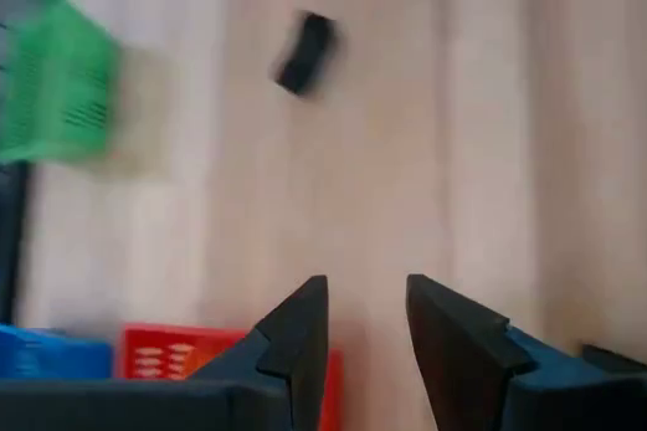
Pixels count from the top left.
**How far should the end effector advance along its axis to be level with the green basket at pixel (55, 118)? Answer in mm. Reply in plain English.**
The axial distance from the jaws to the green basket at pixel (55, 118) is 278 mm.

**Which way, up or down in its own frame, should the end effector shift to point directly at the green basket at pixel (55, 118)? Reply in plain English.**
For pointing at the green basket at pixel (55, 118), the required vertical shift in the gripper's own frame is up.

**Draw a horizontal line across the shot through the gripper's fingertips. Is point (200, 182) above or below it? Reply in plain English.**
Point (200, 182) appears above the gripper's fingertips in the shot.

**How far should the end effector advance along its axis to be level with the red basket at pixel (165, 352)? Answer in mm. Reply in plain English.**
The axial distance from the jaws to the red basket at pixel (165, 352) is 132 mm.

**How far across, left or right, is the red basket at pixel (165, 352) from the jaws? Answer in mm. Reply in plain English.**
The side-to-side move that centers the gripper on the red basket at pixel (165, 352) is 122 mm to the left.

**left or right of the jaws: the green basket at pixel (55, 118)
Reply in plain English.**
To center on the green basket at pixel (55, 118), the arm must translate left.

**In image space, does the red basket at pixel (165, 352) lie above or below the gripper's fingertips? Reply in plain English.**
The red basket at pixel (165, 352) appears below the gripper's fingertips in the picture.

